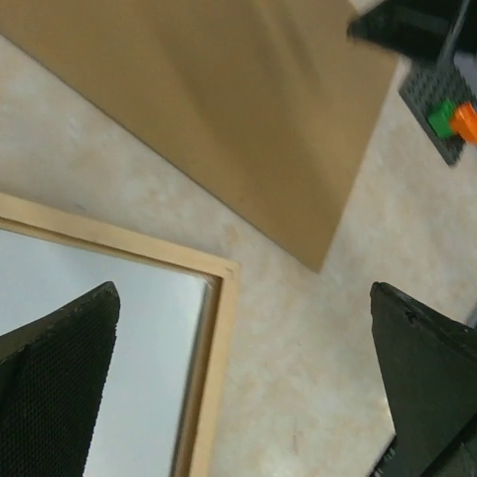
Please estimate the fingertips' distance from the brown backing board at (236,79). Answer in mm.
The gap between the jaw tips and the brown backing board at (236,79) is about 287 mm.
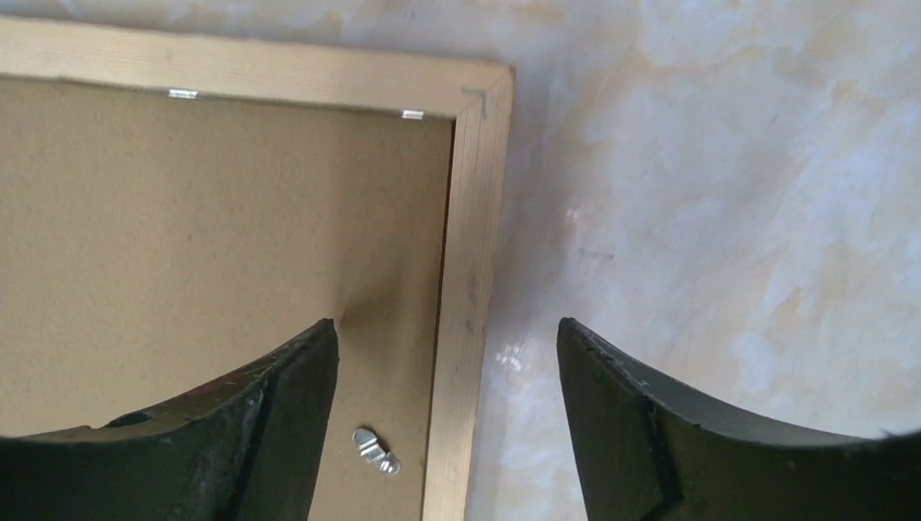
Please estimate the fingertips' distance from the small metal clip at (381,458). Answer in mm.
The gap between the jaw tips and the small metal clip at (381,458) is about 67 mm.
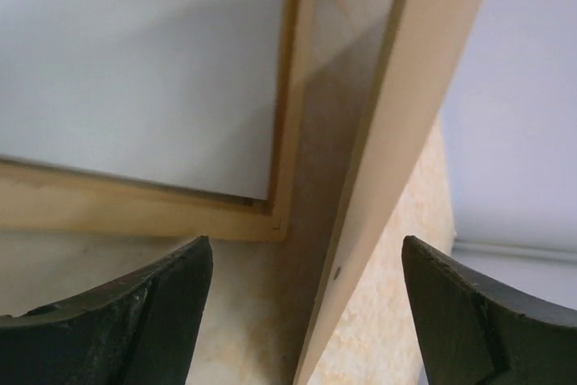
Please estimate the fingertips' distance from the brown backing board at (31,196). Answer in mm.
The gap between the jaw tips and the brown backing board at (31,196) is about 99 mm.
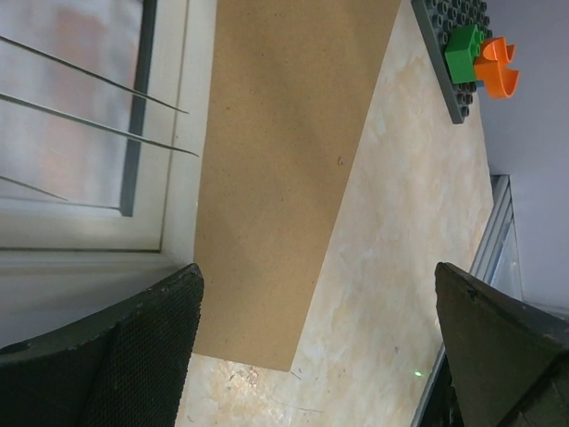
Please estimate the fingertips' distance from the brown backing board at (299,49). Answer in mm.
The gap between the jaw tips and the brown backing board at (299,49) is about 114 mm.
